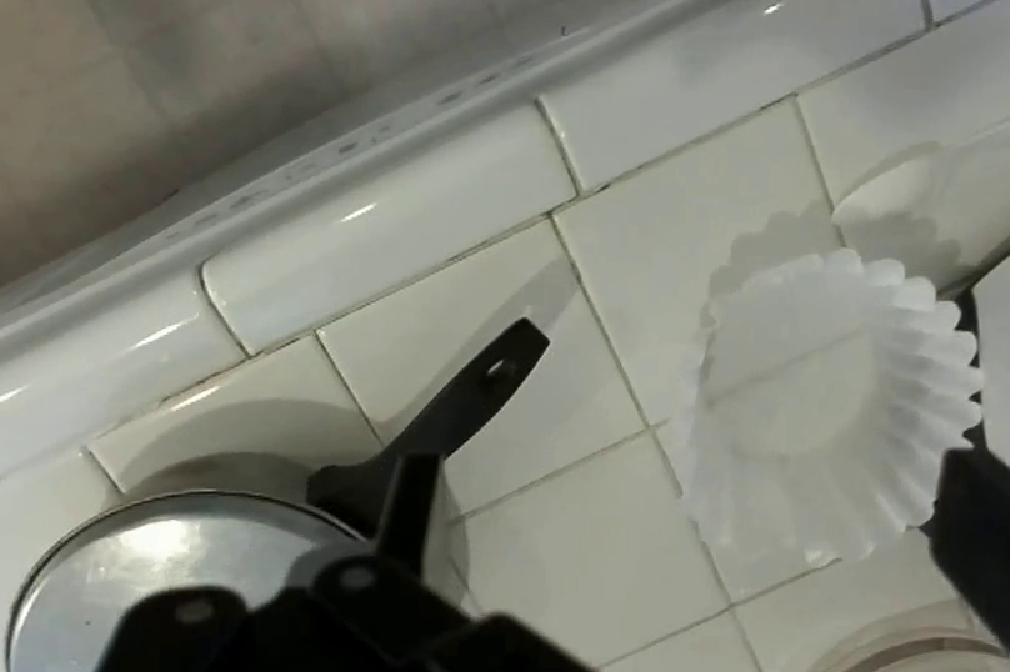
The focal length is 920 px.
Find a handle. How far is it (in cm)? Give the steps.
Pixel: (349, 489)
Opposite edges: (333, 513), (531, 322)
Apparent size = √((531 - 333)² + (513 - 322)²) = 275 px
Physical size ≈ 10.8 cm
Distance from the camera = focal length × physical size / apparent size = 920 × 10.8 / 275 = 36.1 cm
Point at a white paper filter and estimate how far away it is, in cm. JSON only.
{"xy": [815, 432], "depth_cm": 43.0}
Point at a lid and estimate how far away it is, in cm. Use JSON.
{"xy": [204, 536], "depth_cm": 33.8}
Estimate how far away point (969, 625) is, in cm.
47.1
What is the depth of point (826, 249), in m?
0.40
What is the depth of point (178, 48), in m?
1.20
